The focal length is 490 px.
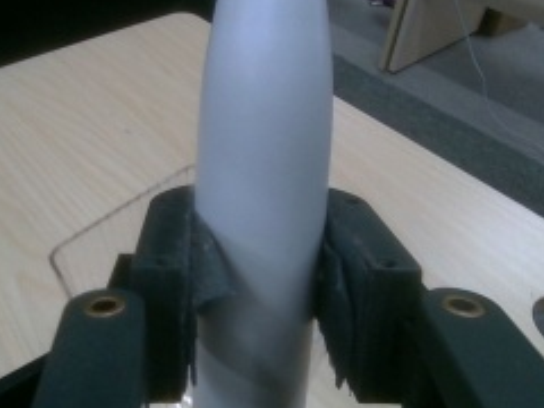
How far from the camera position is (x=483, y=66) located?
1809mm

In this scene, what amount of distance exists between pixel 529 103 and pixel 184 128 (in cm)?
151.6

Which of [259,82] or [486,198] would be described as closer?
[259,82]

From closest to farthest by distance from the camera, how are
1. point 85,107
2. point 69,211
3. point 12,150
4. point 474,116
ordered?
point 69,211 < point 12,150 < point 85,107 < point 474,116

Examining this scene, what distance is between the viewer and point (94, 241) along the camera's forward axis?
9.30 inches

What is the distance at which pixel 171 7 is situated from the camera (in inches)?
29.41

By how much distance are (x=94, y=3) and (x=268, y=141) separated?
0.68 m

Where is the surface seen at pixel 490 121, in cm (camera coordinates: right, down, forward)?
(65.2, -25.1, 157.5)

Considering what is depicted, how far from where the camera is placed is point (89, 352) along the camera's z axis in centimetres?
5.8

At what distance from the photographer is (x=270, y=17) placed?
0.08 meters

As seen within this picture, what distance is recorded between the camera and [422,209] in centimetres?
42.1

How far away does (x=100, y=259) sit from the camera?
0.807 feet

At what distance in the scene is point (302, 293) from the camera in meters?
0.09

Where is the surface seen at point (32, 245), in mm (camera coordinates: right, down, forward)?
(-179, 32, 351)

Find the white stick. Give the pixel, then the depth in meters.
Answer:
(261, 182), 0.085 meters

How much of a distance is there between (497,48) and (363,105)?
67.8cm

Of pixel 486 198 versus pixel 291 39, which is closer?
pixel 291 39

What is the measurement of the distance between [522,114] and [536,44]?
0.52 meters
